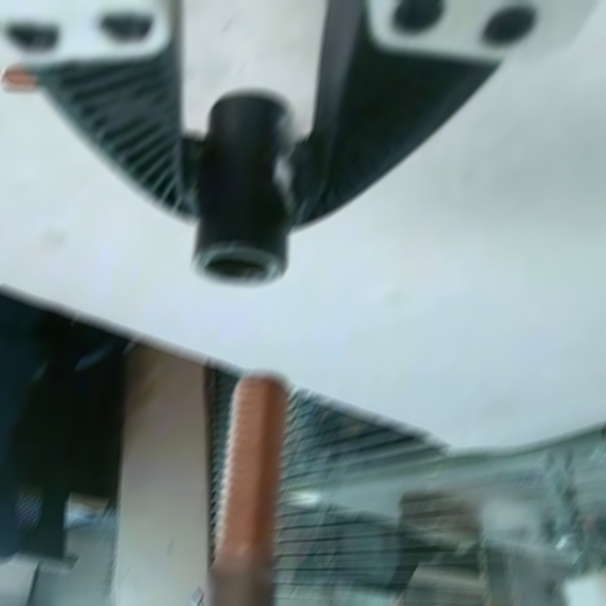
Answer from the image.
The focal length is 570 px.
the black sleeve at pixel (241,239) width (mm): 20
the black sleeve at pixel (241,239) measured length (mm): 42
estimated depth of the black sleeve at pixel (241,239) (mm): 113
